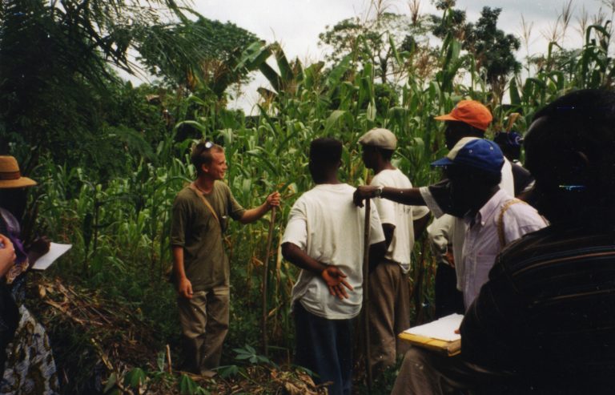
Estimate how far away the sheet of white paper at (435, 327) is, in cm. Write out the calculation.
Edge pixels: (399, 335), (462, 314)
Actual size ≈ 23.8 cm
Size in the image = √((462 − 399)² + (335 − 314)²) = 66 px
Focal length ≈ 610 px
Distance = focal length × actual size / size in the image = 610 × 23.8 / 66 = 220.0 cm
